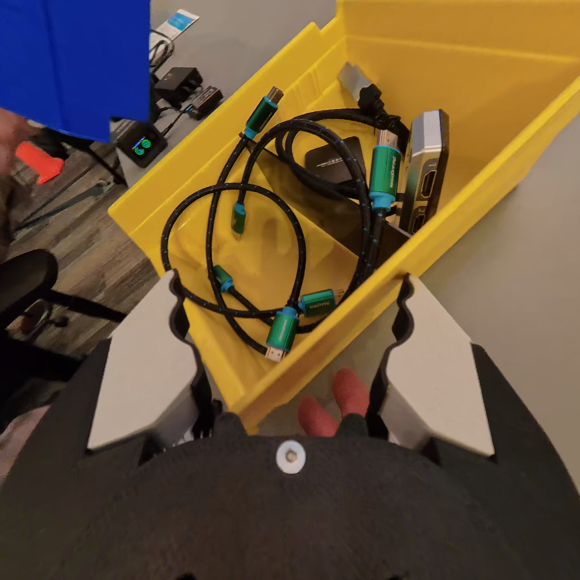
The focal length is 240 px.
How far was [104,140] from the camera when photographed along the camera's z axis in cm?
17.7

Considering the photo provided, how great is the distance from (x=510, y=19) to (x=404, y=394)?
0.227 m

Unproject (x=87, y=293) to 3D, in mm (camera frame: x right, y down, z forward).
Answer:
(-1292, 22, 1552)

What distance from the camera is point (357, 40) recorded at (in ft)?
0.726

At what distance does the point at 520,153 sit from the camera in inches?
4.69

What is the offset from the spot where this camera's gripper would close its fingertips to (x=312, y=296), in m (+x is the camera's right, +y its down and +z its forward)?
(0.016, 0.019, 0.027)

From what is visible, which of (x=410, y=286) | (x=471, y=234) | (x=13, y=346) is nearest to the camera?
(x=410, y=286)

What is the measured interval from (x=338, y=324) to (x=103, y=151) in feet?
10.424

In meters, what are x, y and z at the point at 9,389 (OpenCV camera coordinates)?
(-1.315, 0.469, 1.142)

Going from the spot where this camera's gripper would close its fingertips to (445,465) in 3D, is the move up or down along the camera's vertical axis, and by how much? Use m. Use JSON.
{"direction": "down", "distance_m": 0.052}

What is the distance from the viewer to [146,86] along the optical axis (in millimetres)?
172

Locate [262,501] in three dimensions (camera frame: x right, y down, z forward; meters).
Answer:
(-0.005, 0.038, 0.044)

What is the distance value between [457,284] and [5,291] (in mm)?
453

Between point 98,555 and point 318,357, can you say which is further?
point 318,357

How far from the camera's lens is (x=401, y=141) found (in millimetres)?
230

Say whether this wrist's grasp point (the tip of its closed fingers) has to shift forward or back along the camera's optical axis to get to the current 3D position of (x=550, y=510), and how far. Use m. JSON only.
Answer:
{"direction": "back", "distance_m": 0.107}

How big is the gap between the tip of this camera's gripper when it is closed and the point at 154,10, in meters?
1.474

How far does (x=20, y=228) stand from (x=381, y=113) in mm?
3422

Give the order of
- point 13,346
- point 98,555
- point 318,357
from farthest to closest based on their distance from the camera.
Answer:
point 13,346
point 318,357
point 98,555

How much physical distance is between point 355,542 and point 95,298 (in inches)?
74.75

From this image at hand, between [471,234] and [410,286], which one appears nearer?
[410,286]

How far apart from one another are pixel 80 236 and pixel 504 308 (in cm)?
248.9

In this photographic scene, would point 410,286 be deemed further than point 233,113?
No

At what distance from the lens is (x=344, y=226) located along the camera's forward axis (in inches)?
7.81

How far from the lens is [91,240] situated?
70.72 inches

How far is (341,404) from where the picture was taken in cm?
17.0

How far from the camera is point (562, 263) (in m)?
0.169
